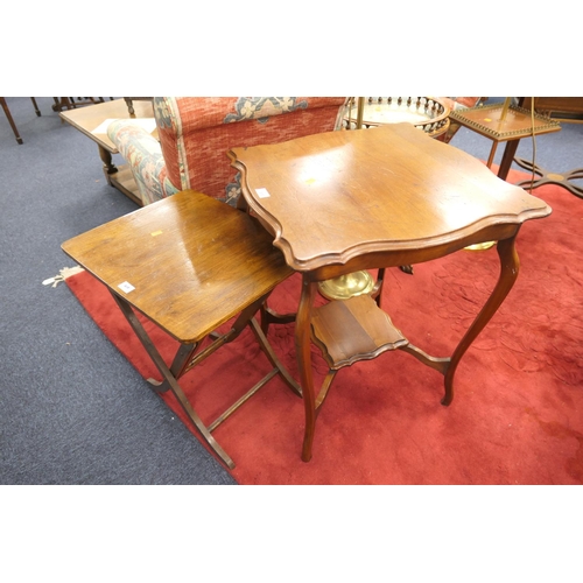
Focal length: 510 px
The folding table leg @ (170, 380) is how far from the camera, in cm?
141.9 cm.
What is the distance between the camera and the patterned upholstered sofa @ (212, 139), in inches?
58.9 in.
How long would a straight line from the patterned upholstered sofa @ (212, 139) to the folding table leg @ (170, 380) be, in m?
0.702 m.
